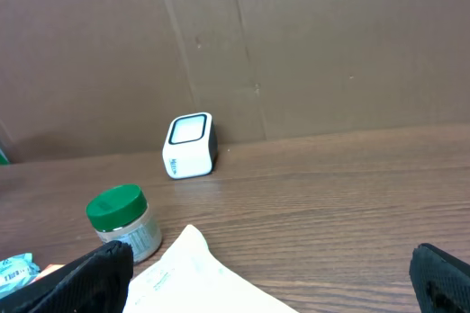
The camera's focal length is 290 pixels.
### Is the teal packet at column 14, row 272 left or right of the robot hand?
Left, no doubt.

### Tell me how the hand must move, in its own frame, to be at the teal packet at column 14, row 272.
It's 0.323 m to the left, 0.217 m down and 0.191 m forward in the gripper's frame.

